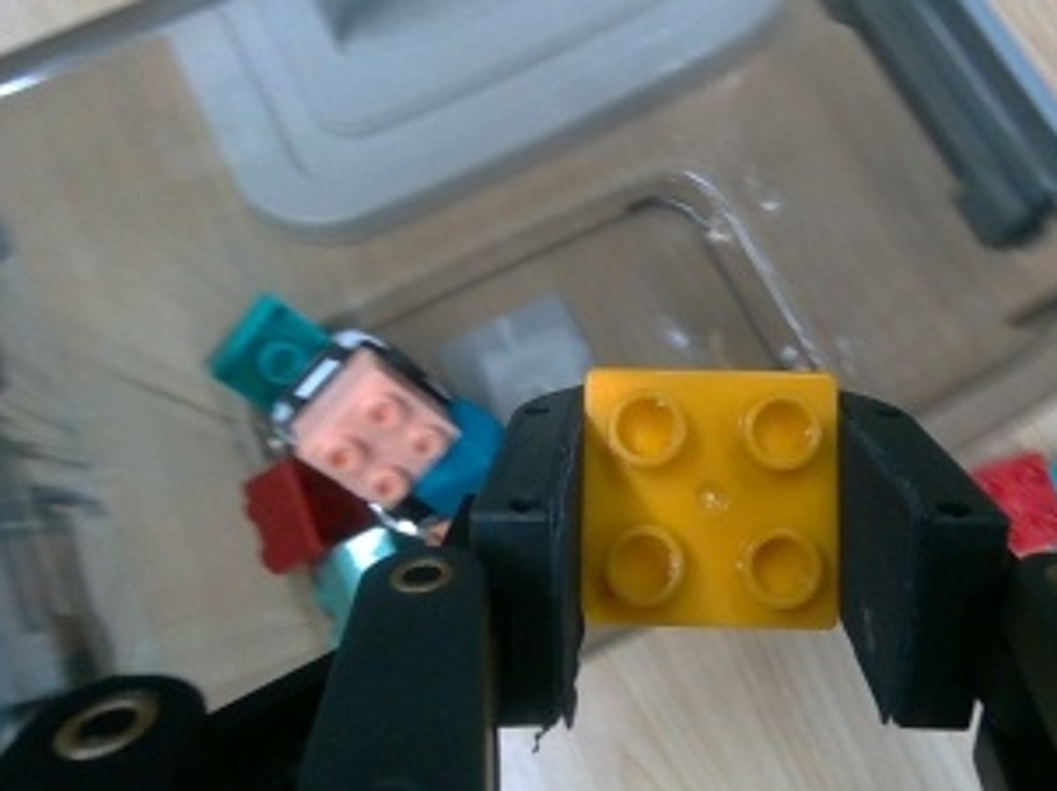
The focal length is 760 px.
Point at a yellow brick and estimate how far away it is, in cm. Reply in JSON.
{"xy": [708, 446], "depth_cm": 10.1}
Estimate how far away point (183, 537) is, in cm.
26.3
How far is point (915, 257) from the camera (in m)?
0.292
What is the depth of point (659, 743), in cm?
25.0
